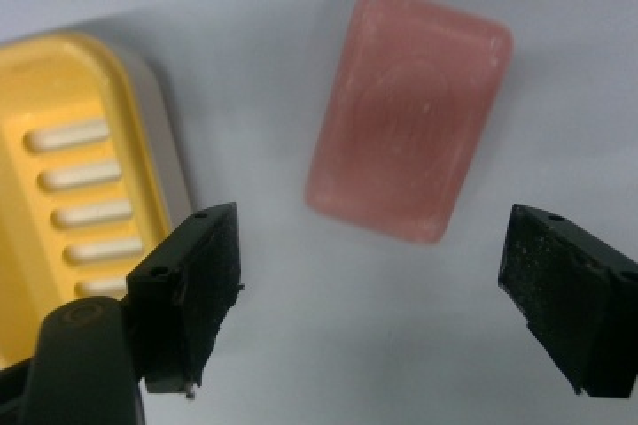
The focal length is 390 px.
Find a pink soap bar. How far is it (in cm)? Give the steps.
Location: (426, 57)
Endpoints: (331, 94), (479, 139)
Size in pixels = sqrt((479 - 331)**2 + (139 - 94)**2) = 155 px
True size ~ 5.1 cm
Depth = focal length * true size / size in pixels = 390 * 5.1 / 155 = 12.8 cm
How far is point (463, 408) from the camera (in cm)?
18.3
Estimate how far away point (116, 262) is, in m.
0.175
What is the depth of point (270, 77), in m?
0.155
